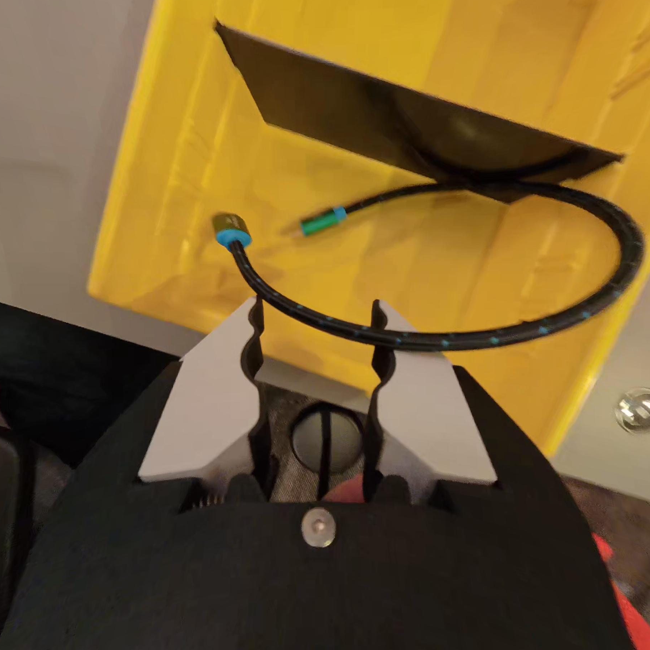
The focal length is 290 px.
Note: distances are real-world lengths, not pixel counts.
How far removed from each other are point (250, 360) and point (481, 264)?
0.614 feet

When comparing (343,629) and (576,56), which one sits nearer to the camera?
(343,629)

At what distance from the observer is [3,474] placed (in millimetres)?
178

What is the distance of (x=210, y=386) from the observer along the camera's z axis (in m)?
0.082

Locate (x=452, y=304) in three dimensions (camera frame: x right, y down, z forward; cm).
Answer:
(9.4, -1.5, 21.6)

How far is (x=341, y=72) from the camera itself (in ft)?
0.448

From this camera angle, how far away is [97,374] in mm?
307

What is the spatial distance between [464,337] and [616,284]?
5.6cm

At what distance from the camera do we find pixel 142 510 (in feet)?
0.177

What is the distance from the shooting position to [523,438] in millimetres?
70

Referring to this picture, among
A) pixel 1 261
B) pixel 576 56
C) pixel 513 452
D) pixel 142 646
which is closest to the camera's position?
pixel 142 646

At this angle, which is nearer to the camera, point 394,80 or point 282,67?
point 282,67

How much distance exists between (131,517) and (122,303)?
0.395 feet

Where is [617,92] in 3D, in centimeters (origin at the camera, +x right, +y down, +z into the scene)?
(14.7, -11.7, 15.1)

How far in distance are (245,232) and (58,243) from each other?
0.193 m

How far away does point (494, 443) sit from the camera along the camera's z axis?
6.9cm

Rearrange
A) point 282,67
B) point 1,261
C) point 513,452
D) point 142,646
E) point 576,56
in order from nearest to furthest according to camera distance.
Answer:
point 142,646, point 513,452, point 282,67, point 576,56, point 1,261

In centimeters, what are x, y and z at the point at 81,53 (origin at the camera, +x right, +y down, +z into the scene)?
(-18.4, -20.5, 21.7)

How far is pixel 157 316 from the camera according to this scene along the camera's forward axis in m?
0.171

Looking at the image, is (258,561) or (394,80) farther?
(394,80)

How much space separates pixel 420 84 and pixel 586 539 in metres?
0.255

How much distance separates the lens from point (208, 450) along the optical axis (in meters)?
0.065
